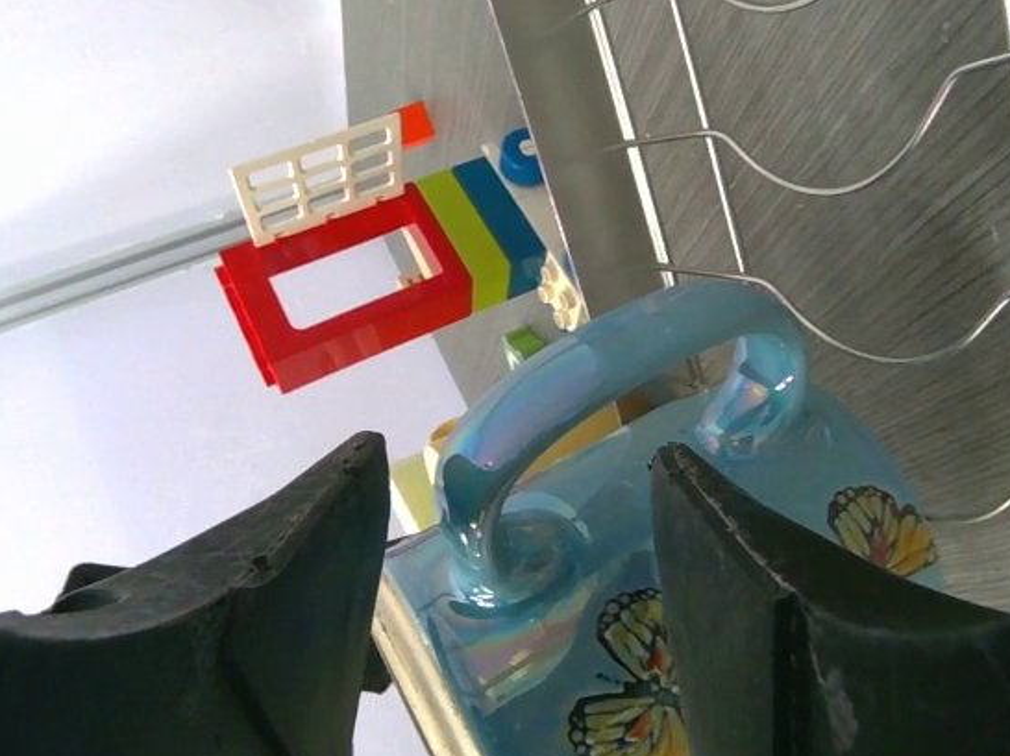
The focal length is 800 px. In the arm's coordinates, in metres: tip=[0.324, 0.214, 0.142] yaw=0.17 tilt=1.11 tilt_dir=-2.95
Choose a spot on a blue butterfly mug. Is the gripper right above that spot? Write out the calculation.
Blue butterfly mug: at (518, 621)
Where the gripper would land: (518, 459)
Gap right in the image ≈ 0.020 m
Gap up in the image ≈ -0.024 m
Image right, in the arm's axes = (cos(yaw), sin(yaw)) = (cos(0.17), sin(0.17)) = (0.986, 0.169)
Image up, in the arm's axes = (-sin(yaw), cos(yaw)) = (-0.169, 0.986)
Move = gap right × image right + gap up × image up = 0.020 × (0.986, 0.169) + (-0.024) × (-0.169, 0.986) = (0.024, -0.020) m
Goal = tip + move = (0.324, 0.214) + (0.024, -0.020) = (0.348, 0.194) m
Distance to move = √(0.024² + (-0.020)²) = 0.031 m
Lined up (within 0.02 m)? 0.031 ≥ 0.02, so no
